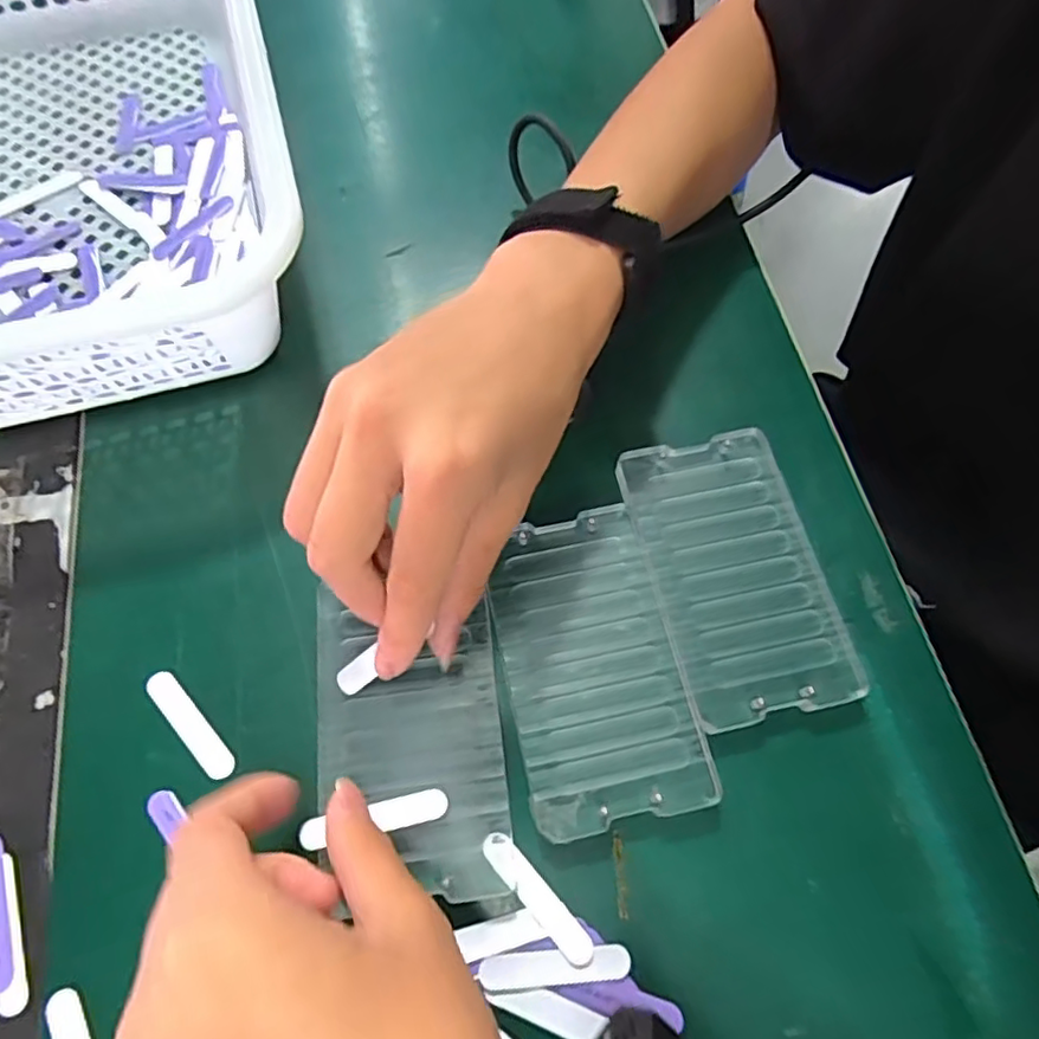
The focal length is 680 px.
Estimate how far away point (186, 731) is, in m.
0.263
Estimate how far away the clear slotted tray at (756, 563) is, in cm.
28.9
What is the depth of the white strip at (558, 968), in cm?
23.3
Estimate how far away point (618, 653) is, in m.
0.267
